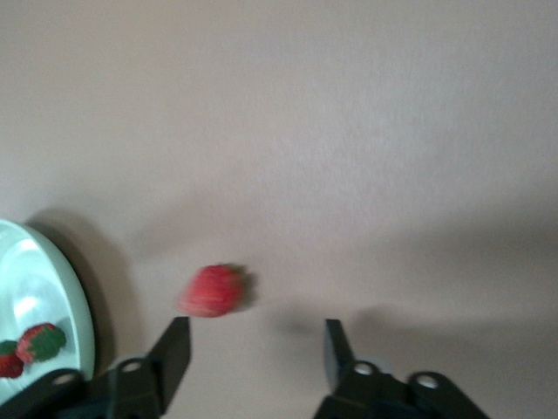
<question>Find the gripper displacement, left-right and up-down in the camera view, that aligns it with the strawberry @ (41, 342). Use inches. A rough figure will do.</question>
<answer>Left: 7 in / down: 2 in</answer>
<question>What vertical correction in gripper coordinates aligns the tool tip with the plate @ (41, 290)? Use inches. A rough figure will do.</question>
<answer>Down: 1 in</answer>
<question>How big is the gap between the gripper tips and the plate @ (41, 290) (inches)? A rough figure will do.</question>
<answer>About 10 in</answer>
